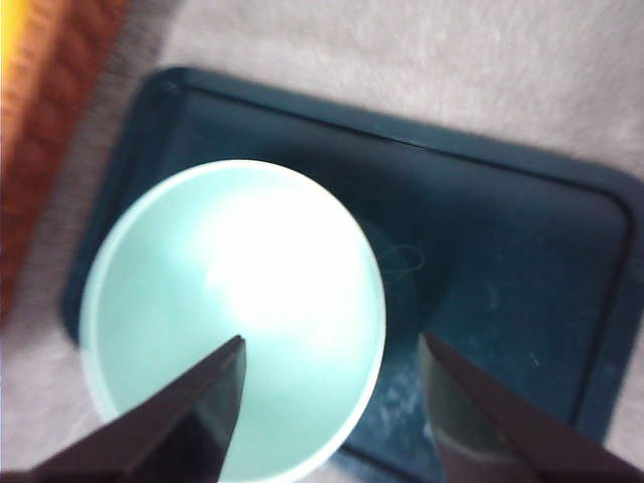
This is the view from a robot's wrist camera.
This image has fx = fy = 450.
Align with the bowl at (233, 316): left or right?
left
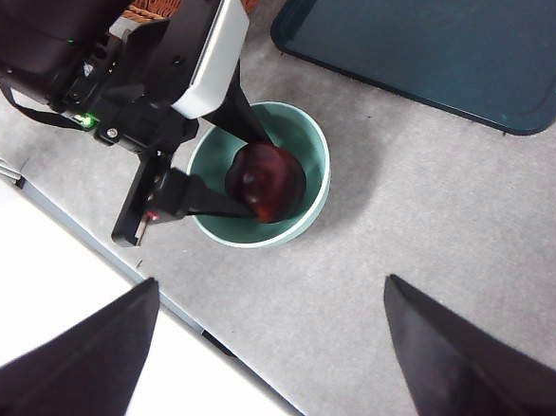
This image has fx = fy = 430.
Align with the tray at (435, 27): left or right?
right
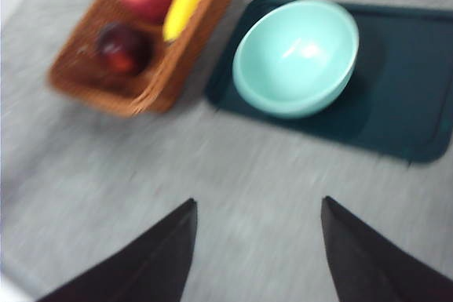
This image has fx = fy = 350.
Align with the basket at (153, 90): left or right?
left
